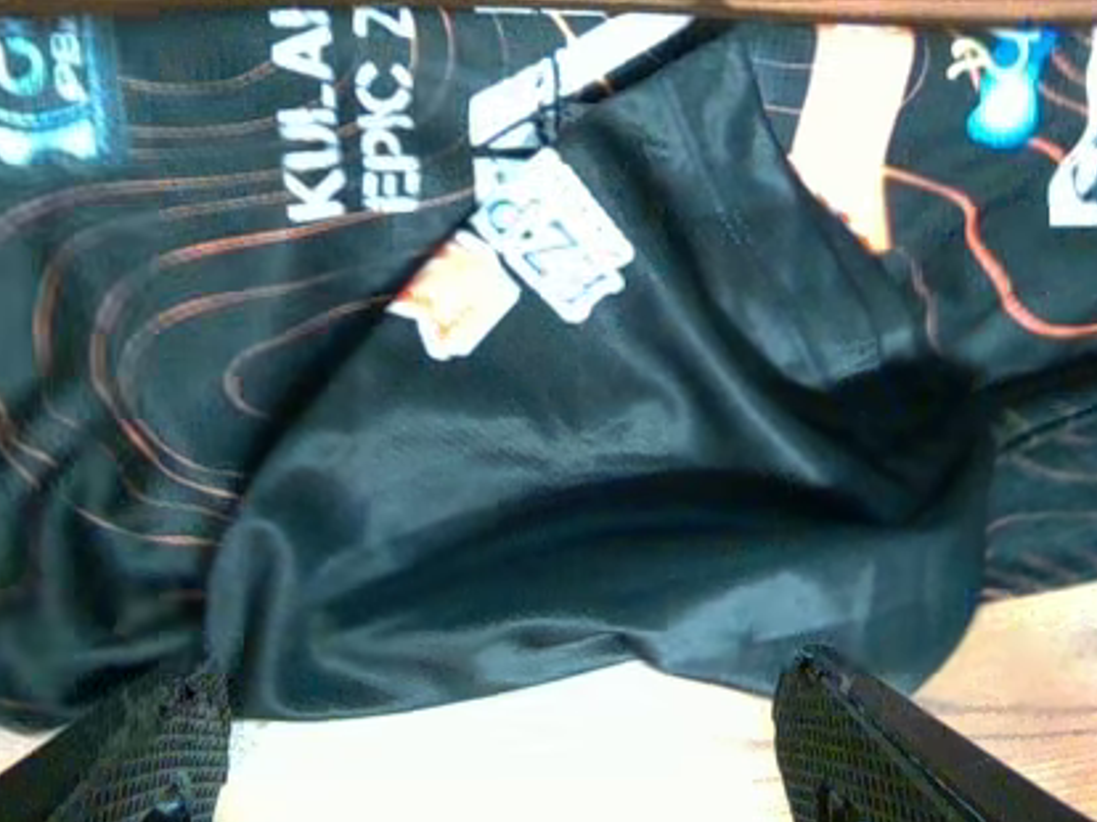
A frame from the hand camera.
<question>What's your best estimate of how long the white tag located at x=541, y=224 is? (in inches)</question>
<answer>1.4</answer>
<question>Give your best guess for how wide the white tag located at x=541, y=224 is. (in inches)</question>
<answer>1.0</answer>
